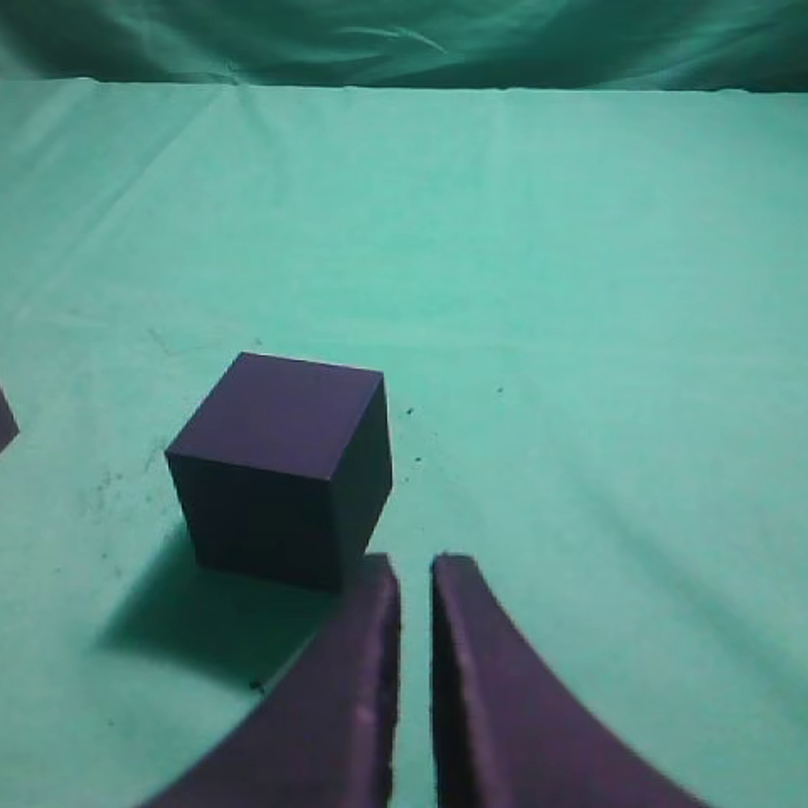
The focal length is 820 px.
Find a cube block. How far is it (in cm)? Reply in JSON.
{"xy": [285, 473], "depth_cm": 24.0}
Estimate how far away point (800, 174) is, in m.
0.490
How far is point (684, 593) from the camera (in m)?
0.264
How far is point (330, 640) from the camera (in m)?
0.087
